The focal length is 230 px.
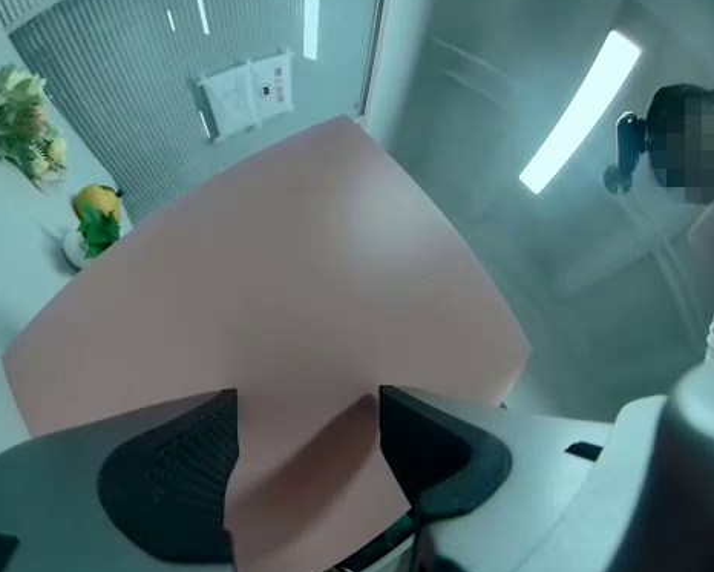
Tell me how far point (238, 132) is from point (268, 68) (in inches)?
14.55

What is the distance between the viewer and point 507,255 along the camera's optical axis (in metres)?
2.63

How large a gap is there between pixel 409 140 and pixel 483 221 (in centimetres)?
124.7

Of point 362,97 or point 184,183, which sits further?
point 362,97

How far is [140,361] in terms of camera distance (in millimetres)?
72

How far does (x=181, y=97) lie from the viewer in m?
0.62

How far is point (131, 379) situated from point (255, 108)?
52.81 inches

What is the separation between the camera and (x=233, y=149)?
3.396ft

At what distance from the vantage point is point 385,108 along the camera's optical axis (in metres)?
1.68

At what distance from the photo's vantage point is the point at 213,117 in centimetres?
80.5

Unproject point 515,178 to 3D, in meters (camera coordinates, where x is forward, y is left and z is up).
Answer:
(2.018, -1.599, 1.017)

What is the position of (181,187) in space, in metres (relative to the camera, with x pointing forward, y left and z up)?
(0.953, 0.923, 0.536)

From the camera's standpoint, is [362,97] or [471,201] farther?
[471,201]

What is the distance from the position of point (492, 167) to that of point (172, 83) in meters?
2.64

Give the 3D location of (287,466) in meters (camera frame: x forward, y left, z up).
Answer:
(0.078, 0.025, -0.075)

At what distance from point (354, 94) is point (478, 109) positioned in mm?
1242

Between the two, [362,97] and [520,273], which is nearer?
[362,97]

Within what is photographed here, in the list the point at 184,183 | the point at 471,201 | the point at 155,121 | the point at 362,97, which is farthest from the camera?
the point at 471,201

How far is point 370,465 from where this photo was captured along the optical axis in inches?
3.42

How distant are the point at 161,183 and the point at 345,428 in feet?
4.43

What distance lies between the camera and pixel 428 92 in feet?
6.09

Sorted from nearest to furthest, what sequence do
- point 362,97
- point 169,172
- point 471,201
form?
point 169,172 < point 362,97 < point 471,201

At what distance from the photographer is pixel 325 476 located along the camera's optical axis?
0.08 metres
